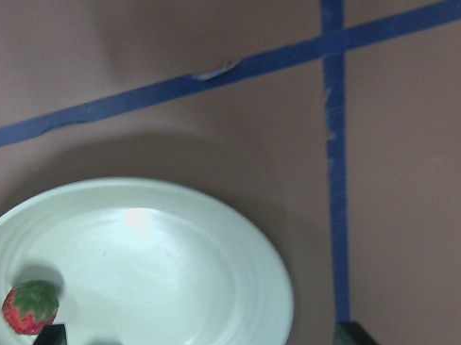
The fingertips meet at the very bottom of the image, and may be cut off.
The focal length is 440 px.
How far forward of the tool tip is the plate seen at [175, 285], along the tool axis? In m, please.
0.111 m more.
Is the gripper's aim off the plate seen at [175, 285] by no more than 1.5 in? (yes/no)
Yes.
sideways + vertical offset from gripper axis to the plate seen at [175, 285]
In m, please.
Move the gripper 0.009 m to the left and 0.022 m down.
